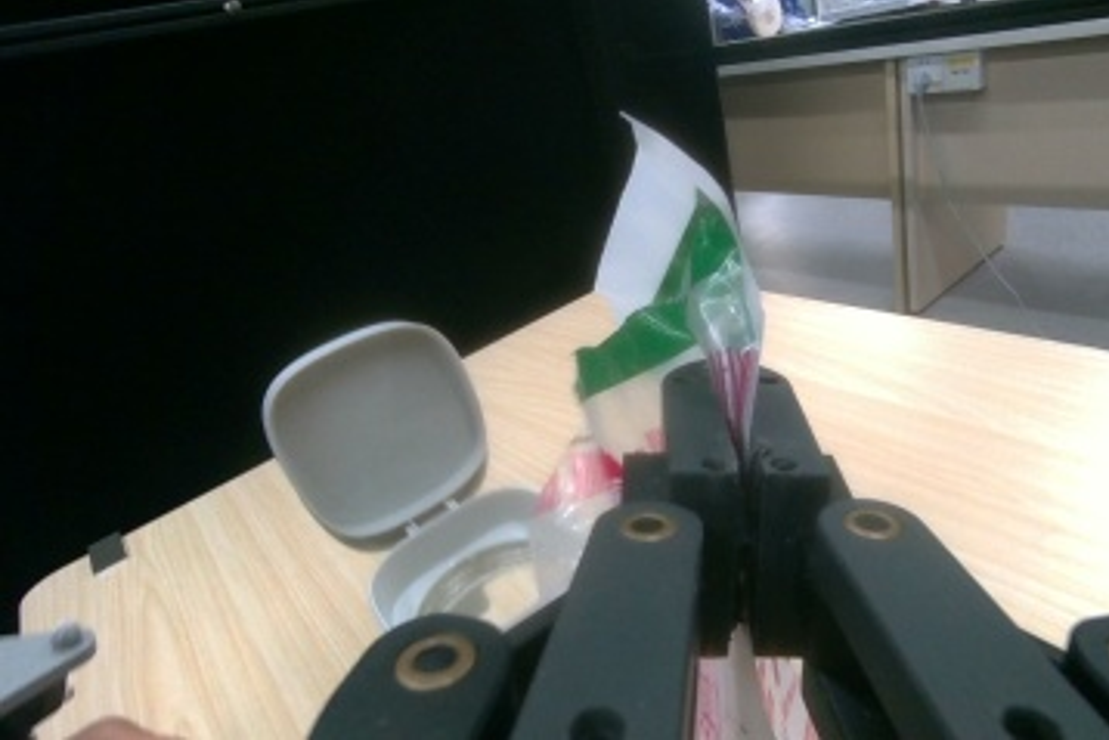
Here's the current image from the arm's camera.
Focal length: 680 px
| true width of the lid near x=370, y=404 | 7 centimeters. |
